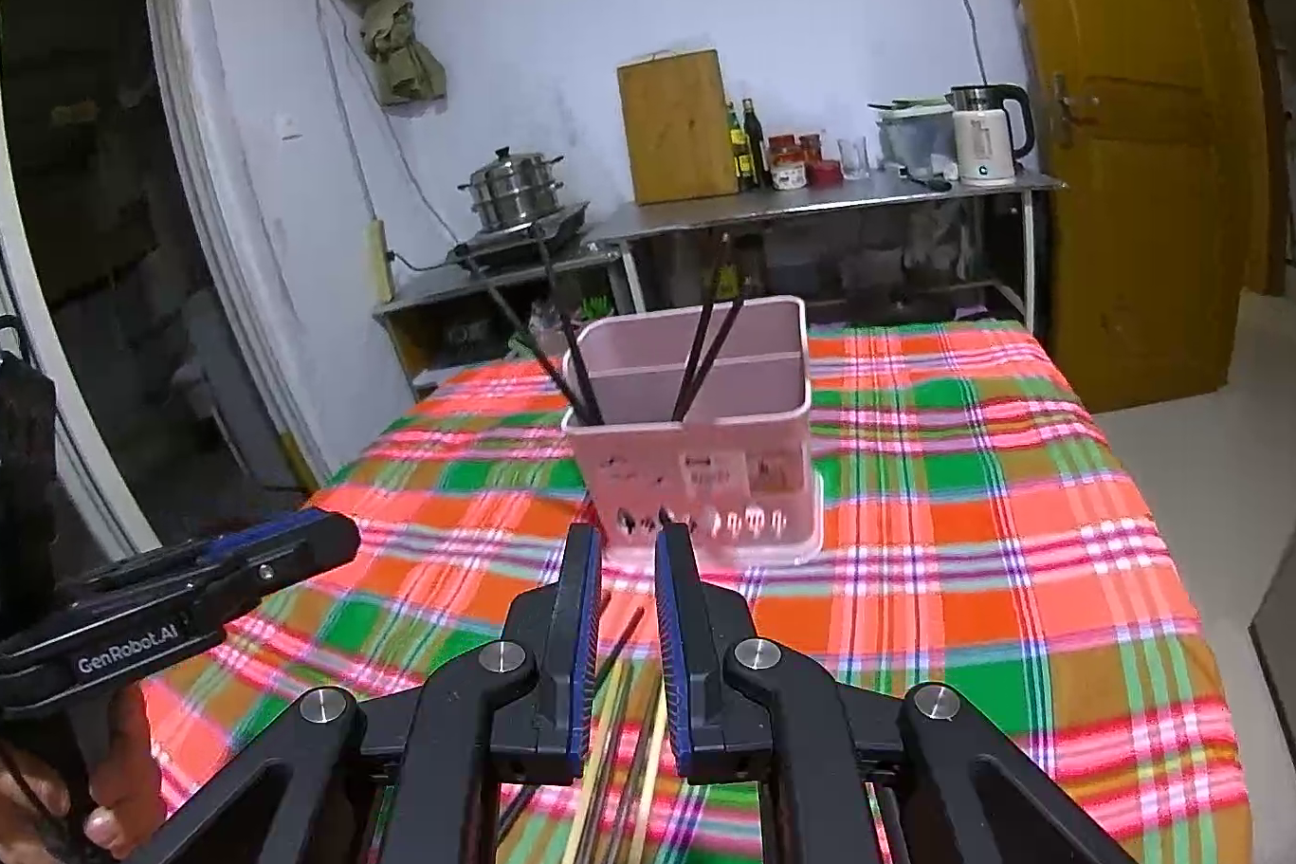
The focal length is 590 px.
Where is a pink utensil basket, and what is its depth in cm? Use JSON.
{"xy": [729, 471], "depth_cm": 33.0}
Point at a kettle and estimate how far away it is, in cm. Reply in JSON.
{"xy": [982, 124], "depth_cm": 102.7}
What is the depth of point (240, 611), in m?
0.138
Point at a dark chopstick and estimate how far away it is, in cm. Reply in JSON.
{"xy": [513, 810], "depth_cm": 23.3}
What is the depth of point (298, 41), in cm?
122.0
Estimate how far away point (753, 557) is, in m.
0.354
